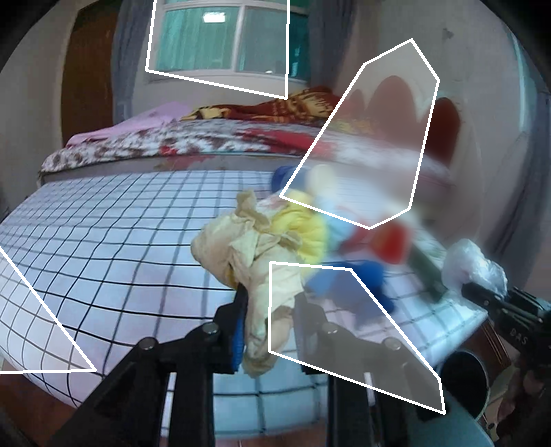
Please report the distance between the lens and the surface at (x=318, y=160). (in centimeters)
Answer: 62.9
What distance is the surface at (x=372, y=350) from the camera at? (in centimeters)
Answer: 6.3
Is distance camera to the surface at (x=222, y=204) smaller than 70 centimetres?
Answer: yes
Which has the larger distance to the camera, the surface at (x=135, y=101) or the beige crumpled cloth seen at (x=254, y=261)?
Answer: surface at (x=135, y=101)
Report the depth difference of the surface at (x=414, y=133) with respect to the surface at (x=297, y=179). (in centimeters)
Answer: 65.6
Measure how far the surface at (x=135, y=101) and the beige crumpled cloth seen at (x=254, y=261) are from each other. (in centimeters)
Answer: 229.0
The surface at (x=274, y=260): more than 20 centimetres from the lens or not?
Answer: no
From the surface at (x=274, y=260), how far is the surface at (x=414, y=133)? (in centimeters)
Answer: 144.9
